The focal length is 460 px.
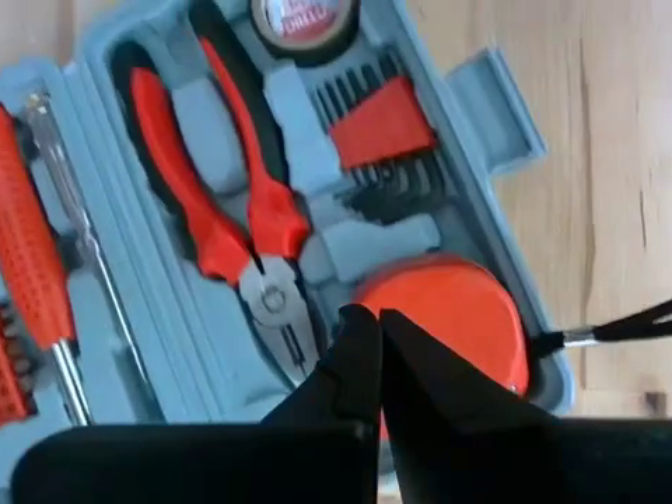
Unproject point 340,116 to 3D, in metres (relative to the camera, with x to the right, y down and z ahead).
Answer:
(0.002, -0.052, 0.174)

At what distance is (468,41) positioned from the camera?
18.1 centimetres

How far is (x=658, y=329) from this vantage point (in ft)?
0.544

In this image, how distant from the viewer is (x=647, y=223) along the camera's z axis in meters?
0.168

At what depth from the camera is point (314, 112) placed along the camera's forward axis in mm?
169

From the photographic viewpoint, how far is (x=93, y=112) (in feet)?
0.579

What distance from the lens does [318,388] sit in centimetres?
6.7

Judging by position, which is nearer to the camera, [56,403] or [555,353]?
[555,353]

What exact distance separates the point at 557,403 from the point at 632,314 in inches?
2.04

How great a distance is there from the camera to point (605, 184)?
0.560ft

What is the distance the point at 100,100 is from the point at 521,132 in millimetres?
155

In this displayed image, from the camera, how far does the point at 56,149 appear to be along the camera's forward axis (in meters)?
0.179

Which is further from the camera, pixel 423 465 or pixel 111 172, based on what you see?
pixel 111 172

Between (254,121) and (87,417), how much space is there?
12.6cm

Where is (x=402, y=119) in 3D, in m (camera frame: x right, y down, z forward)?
(0.024, -0.048, 0.166)

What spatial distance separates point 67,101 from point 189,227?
0.071m

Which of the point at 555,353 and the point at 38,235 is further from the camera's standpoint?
the point at 38,235

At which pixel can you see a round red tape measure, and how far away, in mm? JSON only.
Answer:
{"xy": [452, 315], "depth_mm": 138}
